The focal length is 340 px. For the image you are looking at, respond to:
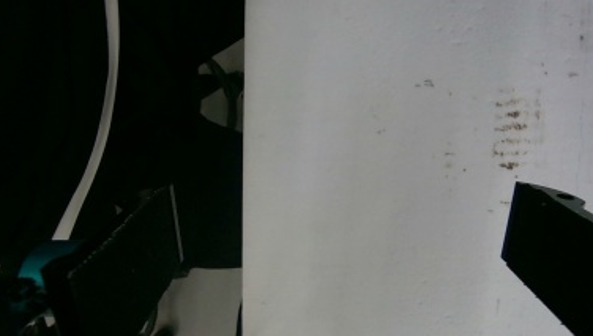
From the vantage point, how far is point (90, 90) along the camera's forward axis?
0.34m

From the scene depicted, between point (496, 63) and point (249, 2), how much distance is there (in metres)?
0.22

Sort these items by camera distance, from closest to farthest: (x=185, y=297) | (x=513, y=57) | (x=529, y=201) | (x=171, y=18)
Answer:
(x=529, y=201)
(x=513, y=57)
(x=171, y=18)
(x=185, y=297)

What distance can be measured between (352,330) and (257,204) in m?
0.15

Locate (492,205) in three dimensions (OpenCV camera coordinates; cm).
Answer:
(17.8, 3.4, 30.4)

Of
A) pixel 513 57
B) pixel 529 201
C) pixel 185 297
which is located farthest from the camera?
pixel 185 297

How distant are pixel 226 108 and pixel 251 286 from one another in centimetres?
67.7

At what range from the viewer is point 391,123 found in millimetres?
303

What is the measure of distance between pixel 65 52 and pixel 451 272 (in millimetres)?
410

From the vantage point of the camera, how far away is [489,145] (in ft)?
0.99

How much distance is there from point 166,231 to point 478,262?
0.993 feet

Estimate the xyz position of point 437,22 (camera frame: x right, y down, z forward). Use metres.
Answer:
(0.123, -0.126, 0.296)

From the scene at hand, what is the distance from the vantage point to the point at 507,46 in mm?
295

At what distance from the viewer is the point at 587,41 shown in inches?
11.50

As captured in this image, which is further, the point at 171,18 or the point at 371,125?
the point at 171,18

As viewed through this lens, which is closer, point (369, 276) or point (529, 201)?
point (529, 201)

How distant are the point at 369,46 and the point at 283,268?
21.3 centimetres

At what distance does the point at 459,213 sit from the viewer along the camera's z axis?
305 millimetres

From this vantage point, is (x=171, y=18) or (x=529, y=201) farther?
(x=171, y=18)

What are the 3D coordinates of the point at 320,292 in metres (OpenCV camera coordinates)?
(0.023, 0.115, 0.313)

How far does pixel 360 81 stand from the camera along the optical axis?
0.30 m

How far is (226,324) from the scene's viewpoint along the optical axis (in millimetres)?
982

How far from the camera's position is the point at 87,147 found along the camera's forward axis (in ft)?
1.14
